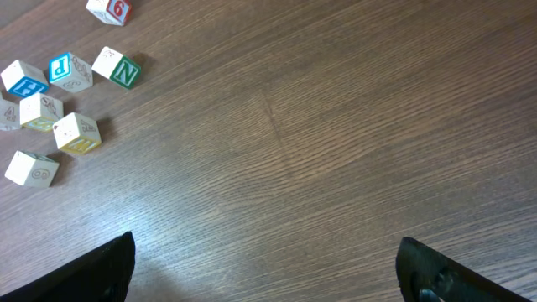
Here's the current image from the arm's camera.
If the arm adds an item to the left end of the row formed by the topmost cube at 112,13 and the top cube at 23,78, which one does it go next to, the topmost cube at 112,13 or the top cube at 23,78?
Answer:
the top cube
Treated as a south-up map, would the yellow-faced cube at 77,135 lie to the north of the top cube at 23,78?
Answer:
yes
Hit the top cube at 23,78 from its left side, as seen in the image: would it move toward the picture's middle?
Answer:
yes
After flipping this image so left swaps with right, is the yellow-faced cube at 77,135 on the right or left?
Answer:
right
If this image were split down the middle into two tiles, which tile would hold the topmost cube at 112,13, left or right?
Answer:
left
